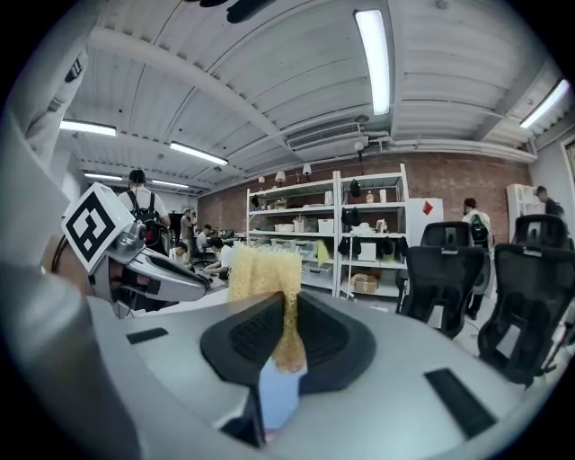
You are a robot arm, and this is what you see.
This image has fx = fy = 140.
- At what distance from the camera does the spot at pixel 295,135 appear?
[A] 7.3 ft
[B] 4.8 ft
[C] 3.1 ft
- [A] 7.3 ft
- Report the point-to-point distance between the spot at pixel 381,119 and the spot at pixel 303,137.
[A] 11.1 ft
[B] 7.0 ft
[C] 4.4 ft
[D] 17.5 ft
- [C] 4.4 ft
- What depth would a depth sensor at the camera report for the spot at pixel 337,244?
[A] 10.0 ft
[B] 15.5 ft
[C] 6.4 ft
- [C] 6.4 ft
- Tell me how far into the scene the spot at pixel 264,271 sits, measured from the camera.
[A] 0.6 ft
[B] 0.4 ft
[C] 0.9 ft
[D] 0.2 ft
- [B] 0.4 ft
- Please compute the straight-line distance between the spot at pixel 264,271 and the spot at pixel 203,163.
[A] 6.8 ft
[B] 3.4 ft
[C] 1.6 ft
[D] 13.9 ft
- [D] 13.9 ft
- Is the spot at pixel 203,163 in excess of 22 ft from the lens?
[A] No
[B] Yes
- [A] No
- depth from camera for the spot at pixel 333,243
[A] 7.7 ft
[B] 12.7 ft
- [A] 7.7 ft
